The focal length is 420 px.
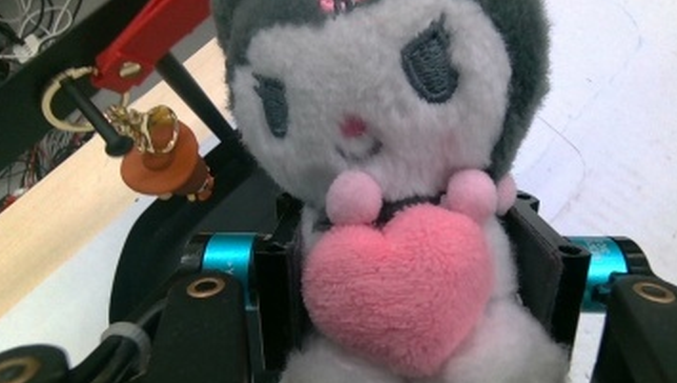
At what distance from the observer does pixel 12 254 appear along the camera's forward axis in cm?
35.5

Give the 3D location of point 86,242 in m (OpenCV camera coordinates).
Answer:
(-0.205, 0.042, 0.349)

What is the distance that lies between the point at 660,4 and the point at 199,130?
0.413m

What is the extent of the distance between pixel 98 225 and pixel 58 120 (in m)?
0.221

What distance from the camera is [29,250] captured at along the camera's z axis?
35.4cm

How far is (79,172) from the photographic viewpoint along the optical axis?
14.58 inches

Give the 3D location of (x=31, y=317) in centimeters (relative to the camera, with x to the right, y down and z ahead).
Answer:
(-22.8, 9.4, 31.9)

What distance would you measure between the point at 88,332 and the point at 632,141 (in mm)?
436

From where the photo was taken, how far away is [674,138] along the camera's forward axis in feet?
1.005

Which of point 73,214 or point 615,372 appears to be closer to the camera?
point 615,372

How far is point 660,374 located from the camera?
0.049 metres

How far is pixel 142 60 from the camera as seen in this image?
0.518 feet

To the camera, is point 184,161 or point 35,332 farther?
point 35,332

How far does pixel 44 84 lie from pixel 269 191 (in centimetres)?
18.5

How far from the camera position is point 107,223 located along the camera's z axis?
1.153ft

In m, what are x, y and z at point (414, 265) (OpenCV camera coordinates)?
(0.011, 0.011, 0.060)

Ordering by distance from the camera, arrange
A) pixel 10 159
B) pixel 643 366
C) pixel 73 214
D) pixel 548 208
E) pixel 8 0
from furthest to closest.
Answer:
1. pixel 8 0
2. pixel 73 214
3. pixel 548 208
4. pixel 10 159
5. pixel 643 366

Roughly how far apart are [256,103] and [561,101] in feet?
1.074

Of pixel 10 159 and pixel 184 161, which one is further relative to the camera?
pixel 184 161

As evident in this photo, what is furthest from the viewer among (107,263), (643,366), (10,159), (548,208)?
(107,263)

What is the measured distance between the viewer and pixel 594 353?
0.885 ft

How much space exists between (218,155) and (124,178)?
0.109 m

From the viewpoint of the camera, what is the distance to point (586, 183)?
30.3 centimetres
